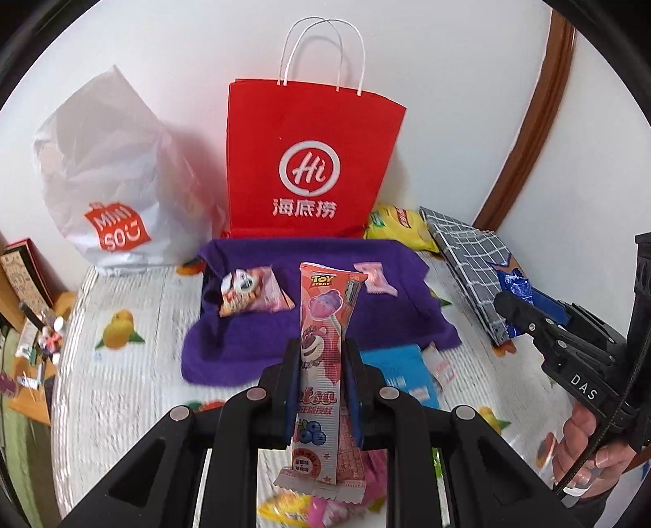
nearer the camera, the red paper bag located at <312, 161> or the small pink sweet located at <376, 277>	red paper bag
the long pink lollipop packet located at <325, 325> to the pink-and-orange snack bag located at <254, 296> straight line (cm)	20.5
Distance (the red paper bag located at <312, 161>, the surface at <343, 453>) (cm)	32.4
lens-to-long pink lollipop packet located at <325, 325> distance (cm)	10.9
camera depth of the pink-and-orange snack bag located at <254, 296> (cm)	29.5
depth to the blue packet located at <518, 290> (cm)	14.6
